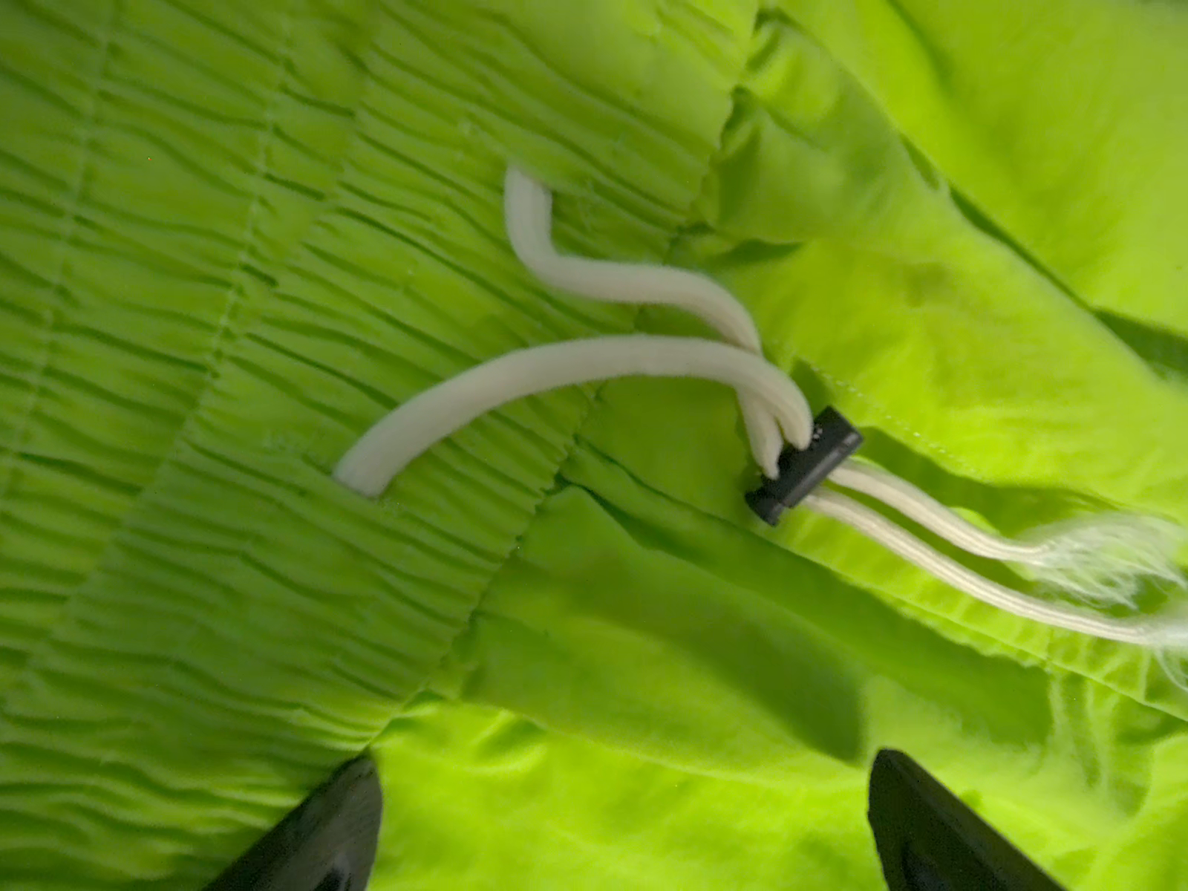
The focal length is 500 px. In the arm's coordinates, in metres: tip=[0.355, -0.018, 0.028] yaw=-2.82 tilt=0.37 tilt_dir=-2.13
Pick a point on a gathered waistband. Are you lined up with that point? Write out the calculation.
Gathered waistband: at (160, 387)
Where the gripper would land: (614, 756)
Error right in the image ≈ -0.067 m
Error up in the image ≈ 0.068 m
Image right, in the arm's axes = (cos(yaw), sin(yaw)) = (cos(-2.82), sin(-2.82)) = (-0.949, -0.316)
Image up, in the arm's axes = (-sin(yaw), cos(yaw)) = (0.316, -0.949)
Move = error right * image right + error up * image up = -0.067 * (-0.949, -0.316) + 0.068 * (0.316, -0.949) = (0.085, -0.043) m
Goal = tip + move = (0.355, -0.018) + (0.085, -0.043) = (0.440, -0.061) m
Length of the move = sqrt(0.085^2 + (-0.043)^2) = 0.095 m
Lined up (within 0.02 m)? 0.095 >= 0.02, so no
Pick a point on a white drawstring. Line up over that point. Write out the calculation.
White drawstring: at (624, 362)
Where the gripper would land: (614, 756)
Error right in the image ≈ 0.002 m
Error up in the image ≈ 0.070 m
Image right, in the arm's axes = (cos(yaw), sin(yaw)) = (cos(-2.82), sin(-2.82)) = (-0.949, -0.316)
Image up, in the arm's axes = (-sin(yaw), cos(yaw)) = (0.316, -0.949)
Move = error right * image right + error up * image up = 0.002 * (-0.949, -0.316) + 0.070 * (0.316, -0.949) = (0.020, -0.067) m
Goal = tip + move = (0.355, -0.018) + (0.020, -0.067) = (0.375, -0.085) m
Length of the move = sqrt(0.020^2 + (-0.067)^2) = 0.070 m
Lined up before moving (within 0.02 m)? 0.070 >= 0.02, so no
